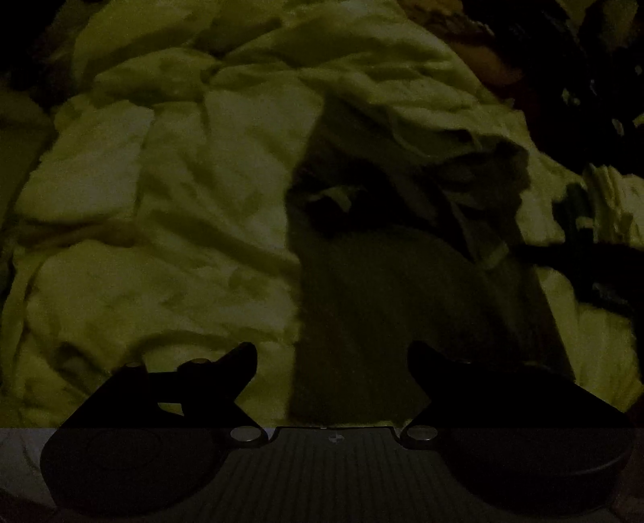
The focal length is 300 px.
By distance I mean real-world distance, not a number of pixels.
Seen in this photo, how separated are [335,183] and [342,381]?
0.210 meters

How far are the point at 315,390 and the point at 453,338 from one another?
143 millimetres

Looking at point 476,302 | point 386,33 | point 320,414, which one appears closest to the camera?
point 320,414

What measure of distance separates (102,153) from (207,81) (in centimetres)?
19.6

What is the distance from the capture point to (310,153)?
33.6cm

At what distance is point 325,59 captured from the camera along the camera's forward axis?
1.269 ft

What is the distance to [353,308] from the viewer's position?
11.05 inches

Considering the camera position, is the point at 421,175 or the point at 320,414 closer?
the point at 320,414

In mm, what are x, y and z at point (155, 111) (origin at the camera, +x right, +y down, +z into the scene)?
(-263, -245, 351)

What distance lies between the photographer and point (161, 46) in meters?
0.329

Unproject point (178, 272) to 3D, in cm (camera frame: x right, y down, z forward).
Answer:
(-14.4, -0.2, 26.0)

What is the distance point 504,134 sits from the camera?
0.477 m

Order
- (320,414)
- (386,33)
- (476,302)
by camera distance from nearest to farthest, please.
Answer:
(320,414), (476,302), (386,33)

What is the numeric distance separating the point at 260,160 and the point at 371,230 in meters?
0.148

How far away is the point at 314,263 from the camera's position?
0.296 metres

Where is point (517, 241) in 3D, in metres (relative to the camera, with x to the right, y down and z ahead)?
(0.238, -0.043, 0.337)

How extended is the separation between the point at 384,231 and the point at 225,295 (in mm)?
173

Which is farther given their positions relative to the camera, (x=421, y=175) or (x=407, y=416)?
(x=421, y=175)

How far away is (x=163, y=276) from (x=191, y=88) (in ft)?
1.036

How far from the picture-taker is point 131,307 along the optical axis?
229 mm

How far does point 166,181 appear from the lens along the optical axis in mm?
295

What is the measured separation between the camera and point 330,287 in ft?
0.939

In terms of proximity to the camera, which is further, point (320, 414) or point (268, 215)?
point (268, 215)
